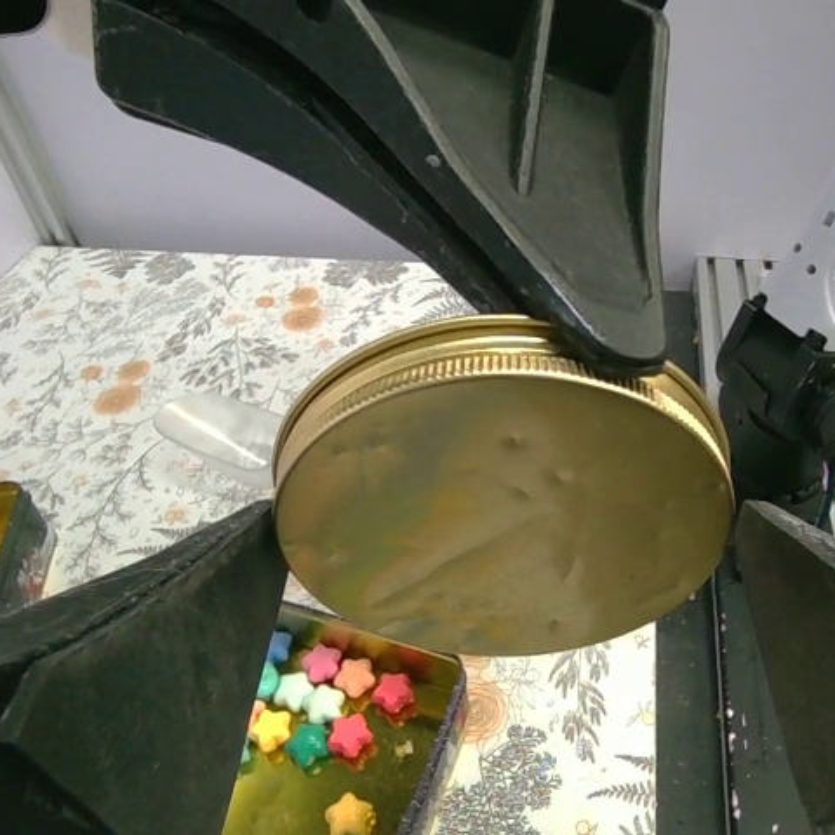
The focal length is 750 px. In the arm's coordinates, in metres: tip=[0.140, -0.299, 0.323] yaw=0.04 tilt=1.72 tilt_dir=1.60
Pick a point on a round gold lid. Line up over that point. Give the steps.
Round gold lid: at (501, 505)
Going straight down, the gripper lands at: (514, 519)
Error right in the image ≈ -0.001 m
Error up in the image ≈ -0.017 m
Image right, in the arm's axes = (cos(yaw), sin(yaw)) = (cos(0.04), sin(0.04)) = (0.999, 0.040)
Image up, in the arm's axes = (-sin(yaw), cos(yaw)) = (-0.040, 0.999)
Move = error right · image right + error up · image up = -0.001 · (0.999, 0.040) + (-0.017) · (-0.040, 0.999) = (0.000, -0.017) m
New position = tip + move = (0.140, -0.299) + (0.000, -0.017) = (0.140, -0.316) m
Distance to move = √(0.000² + (-0.017)²) = 0.017 m
Lined up before the move (within 0.02 m)? 0.017 < 0.02, so yes
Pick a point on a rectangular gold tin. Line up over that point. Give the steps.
Rectangular gold tin: at (437, 670)
Going straight down, the gripper lands at: (514, 519)
Error right in the image ≈ -0.057 m
Error up in the image ≈ 0.128 m (measured parallel to the ground, though from here the point appears below the landing spot)
Image right, in the arm's axes = (cos(yaw), sin(yaw)) = (cos(0.04), sin(0.04)) = (0.999, 0.040)
Image up, in the arm's axes = (-sin(yaw), cos(yaw)) = (-0.040, 0.999)
Move = error right · image right + error up · image up = -0.057 · (0.999, 0.040) + 0.128 · (-0.040, 0.999) = (-0.062, 0.126) m
New position = tip + move = (0.140, -0.299) + (-0.062, 0.126) = (0.078, -0.173) m
Distance to move = √((-0.062)² + 0.126²) = 0.140 m
Lined up before the move (within 0.02 m)? 0.140 ≥ 0.02, so no
